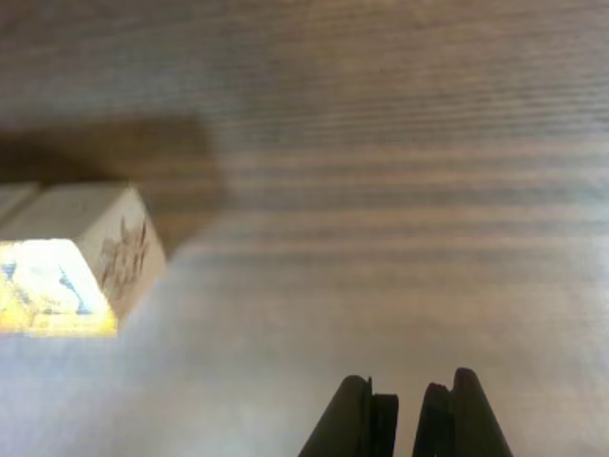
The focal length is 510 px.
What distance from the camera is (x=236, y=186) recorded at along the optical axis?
0.15m

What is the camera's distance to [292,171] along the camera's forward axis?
0.14 meters

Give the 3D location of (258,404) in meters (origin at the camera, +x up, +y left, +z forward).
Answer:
(-0.069, 0.017, 0.205)

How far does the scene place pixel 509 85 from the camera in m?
0.11

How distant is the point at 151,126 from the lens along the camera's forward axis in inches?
5.55

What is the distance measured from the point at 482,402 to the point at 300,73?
0.275 feet

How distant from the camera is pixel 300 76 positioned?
0.12m

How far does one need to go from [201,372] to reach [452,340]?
9.7cm

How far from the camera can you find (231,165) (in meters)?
0.14

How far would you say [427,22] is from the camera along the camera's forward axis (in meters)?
0.11

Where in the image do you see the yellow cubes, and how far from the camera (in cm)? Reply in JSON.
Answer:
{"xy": [22, 285], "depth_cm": 14.3}

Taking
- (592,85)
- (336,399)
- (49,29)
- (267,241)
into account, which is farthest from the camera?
(267,241)

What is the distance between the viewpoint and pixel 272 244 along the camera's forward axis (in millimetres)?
155

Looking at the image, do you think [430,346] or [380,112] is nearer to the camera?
[380,112]

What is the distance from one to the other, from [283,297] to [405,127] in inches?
2.81

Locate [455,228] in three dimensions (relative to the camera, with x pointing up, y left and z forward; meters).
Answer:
(0.000, -0.042, 0.136)

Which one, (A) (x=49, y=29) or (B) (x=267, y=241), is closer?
(A) (x=49, y=29)

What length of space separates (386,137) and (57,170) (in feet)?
0.32
